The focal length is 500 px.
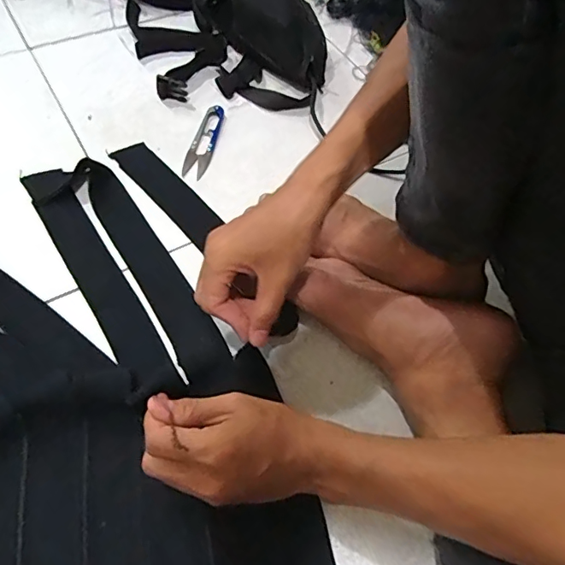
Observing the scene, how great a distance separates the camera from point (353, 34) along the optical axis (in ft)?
2.395

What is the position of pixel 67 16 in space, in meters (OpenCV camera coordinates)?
(-0.317, -0.393, 0.696)

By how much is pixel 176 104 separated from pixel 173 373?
36.3 centimetres

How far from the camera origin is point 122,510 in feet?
1.243

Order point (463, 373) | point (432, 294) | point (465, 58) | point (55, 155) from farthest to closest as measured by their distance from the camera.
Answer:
point (55, 155), point (432, 294), point (463, 373), point (465, 58)

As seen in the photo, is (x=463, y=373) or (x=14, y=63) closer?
(x=463, y=373)

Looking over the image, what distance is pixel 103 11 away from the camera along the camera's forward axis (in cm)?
70.9

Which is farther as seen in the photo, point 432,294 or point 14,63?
point 14,63

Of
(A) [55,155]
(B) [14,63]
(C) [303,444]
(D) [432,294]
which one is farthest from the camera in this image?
(B) [14,63]

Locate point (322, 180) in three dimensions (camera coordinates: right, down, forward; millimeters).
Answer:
(30, -78, 372)

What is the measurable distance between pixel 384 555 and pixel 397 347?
0.154 metres

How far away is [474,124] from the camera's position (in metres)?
0.271

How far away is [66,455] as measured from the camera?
1.267 feet

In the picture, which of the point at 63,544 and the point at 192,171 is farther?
the point at 192,171

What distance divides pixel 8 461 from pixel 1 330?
0.392 ft

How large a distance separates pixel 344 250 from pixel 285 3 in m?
0.390

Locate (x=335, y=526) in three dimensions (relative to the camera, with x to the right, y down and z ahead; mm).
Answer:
(40, 187, 398)

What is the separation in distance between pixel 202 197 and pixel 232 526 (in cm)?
32.6

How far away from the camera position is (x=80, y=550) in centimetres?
36.5

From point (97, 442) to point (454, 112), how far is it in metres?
0.344

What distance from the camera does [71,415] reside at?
1.293 ft

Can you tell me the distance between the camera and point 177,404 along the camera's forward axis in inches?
14.52

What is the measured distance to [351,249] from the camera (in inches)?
18.53
